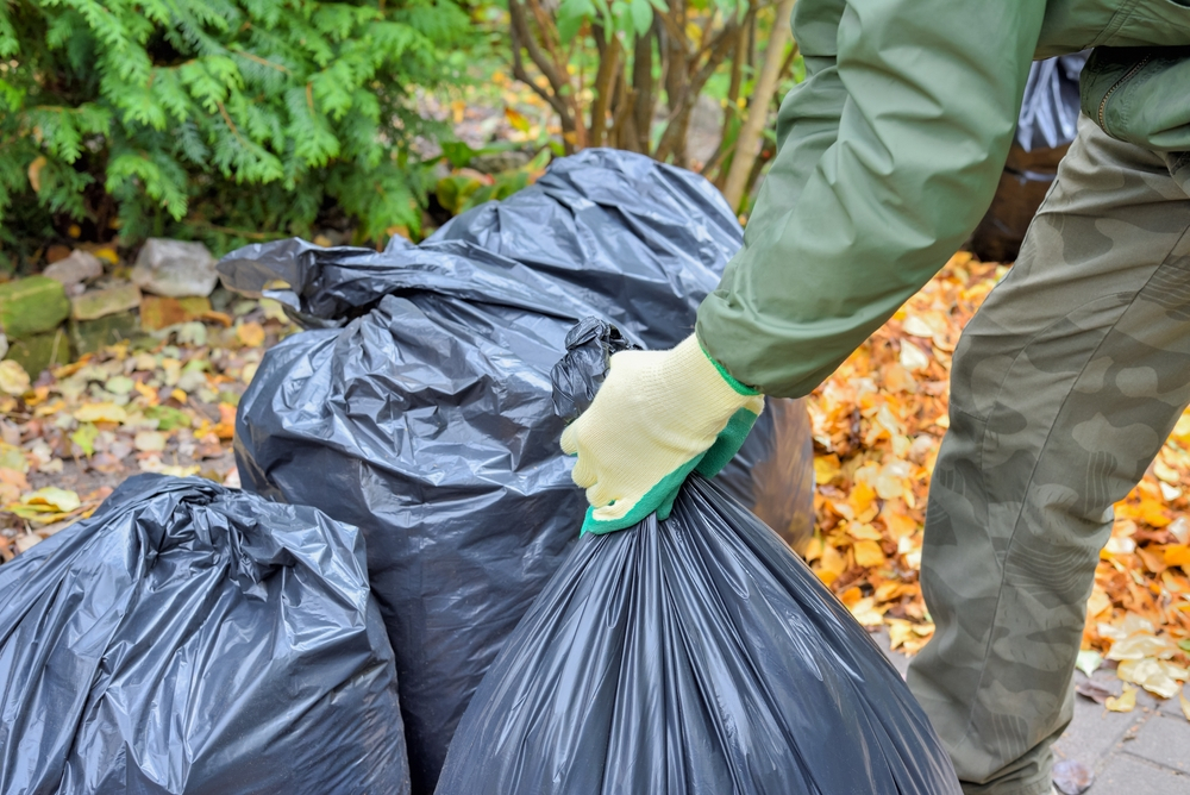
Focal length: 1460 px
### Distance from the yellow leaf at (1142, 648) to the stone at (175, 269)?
Approximately 1.31 metres.

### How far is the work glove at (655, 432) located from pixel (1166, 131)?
Approximately 0.40 metres.

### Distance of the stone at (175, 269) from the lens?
Approximately 1.99 metres.

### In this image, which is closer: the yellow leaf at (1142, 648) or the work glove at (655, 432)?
The work glove.

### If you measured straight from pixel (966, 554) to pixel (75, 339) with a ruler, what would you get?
Approximately 1.23 metres.

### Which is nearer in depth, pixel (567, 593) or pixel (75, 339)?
Pixel (567, 593).

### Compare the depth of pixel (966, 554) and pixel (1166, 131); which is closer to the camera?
Pixel (1166, 131).

